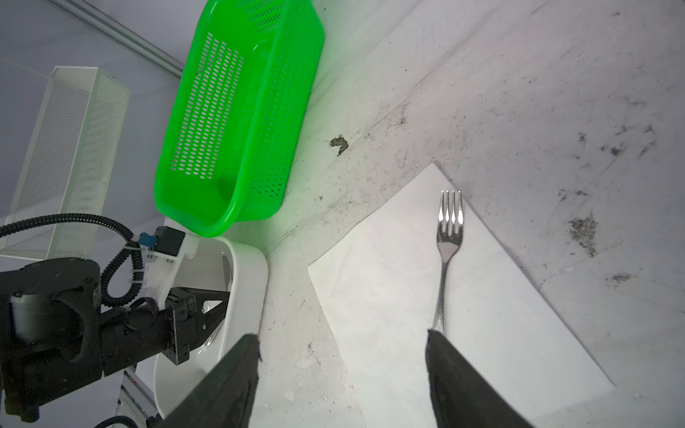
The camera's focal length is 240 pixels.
The silver fork near (450,219) lies roughly 18.0 centimetres from the fingertips.
Measured at the fingertips, my distance to the white paper napkin near (376,275) is 17.5 centimetres.
